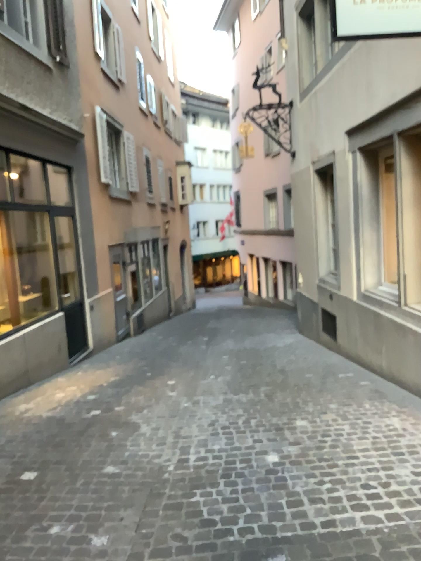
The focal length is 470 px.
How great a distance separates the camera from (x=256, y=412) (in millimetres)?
4176

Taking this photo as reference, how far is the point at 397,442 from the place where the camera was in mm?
3238

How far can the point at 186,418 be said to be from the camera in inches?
164

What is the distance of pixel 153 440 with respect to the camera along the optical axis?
12.1 feet

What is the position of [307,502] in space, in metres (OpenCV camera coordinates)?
(0.53, 1.23, 2.55)

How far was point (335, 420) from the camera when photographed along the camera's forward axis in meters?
3.75

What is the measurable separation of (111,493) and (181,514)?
551mm

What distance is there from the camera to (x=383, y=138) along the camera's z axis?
4.62 meters

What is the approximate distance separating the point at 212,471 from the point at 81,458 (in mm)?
1016

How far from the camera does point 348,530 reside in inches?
88.0

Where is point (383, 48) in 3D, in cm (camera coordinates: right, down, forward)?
(164, -213, 445)

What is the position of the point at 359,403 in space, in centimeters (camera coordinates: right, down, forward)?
(131, 112, 412)

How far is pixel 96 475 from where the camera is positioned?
10.2 ft

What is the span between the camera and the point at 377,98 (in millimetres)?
4555

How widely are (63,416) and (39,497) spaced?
1674mm
